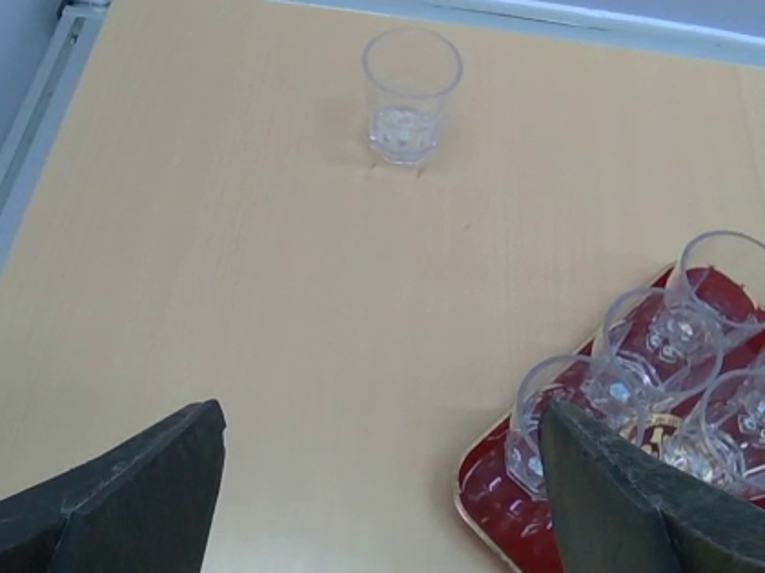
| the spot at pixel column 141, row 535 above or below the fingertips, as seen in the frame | Below |
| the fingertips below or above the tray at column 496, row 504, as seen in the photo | Above |
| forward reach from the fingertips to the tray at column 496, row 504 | 0.091 m |
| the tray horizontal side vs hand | Right |
